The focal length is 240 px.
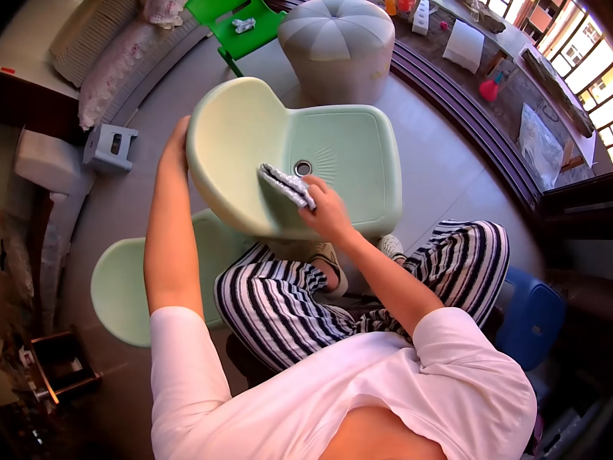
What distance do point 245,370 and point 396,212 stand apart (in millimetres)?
498

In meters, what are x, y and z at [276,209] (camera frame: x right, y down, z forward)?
(-0.067, -0.046, 0.525)

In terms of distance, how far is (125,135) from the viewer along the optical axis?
0.96m

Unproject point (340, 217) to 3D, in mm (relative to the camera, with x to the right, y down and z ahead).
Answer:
(61, -22, 414)

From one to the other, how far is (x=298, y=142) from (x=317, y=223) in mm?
252

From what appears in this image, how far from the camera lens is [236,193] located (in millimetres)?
381

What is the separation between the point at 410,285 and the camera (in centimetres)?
35.2

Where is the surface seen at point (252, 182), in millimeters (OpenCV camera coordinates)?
(-99, -87, 420)

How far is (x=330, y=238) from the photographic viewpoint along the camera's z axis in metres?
0.42

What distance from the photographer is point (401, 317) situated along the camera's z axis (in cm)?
35.3

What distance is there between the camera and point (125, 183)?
110.2cm

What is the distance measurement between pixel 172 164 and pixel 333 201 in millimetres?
276

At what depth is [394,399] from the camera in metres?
0.18

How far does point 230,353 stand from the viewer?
0.44 meters

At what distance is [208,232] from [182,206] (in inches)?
12.47

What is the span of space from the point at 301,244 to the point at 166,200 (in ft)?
1.88

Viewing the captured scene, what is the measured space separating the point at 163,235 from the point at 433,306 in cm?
40.8

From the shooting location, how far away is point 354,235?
1.353 feet
